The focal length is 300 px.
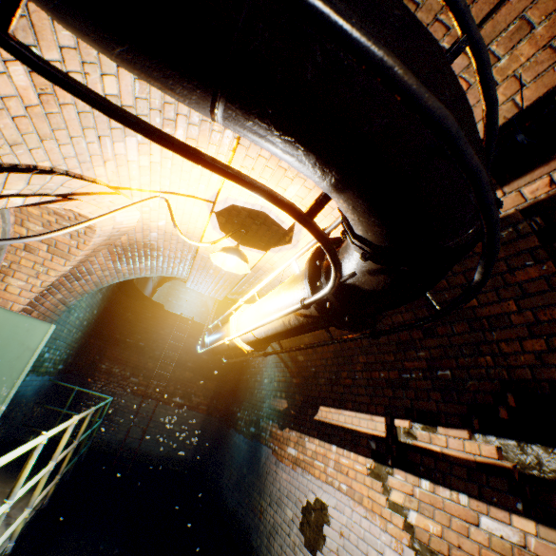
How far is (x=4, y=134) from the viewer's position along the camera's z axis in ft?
6.51

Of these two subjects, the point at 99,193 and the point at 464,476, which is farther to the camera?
the point at 99,193

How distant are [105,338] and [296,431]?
6971 millimetres

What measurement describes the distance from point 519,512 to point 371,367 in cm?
170

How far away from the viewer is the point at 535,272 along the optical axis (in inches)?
76.1

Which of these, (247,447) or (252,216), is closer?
(252,216)

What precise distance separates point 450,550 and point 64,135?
424 cm

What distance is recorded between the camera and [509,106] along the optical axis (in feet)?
5.30

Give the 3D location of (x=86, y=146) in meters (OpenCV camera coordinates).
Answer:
(-1.52, -1.04, 2.39)

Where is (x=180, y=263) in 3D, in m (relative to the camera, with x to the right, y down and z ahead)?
(-1.74, -0.26, 5.41)

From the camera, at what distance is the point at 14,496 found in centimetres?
249

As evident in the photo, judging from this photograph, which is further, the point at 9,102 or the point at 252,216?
the point at 252,216

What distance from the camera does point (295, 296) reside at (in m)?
2.12

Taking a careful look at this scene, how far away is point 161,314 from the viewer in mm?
10174

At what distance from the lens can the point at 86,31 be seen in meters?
0.69

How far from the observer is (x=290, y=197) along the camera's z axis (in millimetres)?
2815

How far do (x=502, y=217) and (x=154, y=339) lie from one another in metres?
9.91

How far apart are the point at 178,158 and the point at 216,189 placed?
1.78 ft

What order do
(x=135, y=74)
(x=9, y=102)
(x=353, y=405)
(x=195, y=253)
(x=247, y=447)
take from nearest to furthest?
(x=135, y=74) → (x=9, y=102) → (x=353, y=405) → (x=195, y=253) → (x=247, y=447)

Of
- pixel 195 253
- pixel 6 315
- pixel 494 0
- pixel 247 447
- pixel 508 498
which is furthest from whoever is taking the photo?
pixel 247 447

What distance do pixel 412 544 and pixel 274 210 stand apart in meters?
3.21

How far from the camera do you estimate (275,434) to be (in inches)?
229

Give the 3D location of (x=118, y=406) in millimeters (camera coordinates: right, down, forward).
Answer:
(-4701, 3776, 9026)
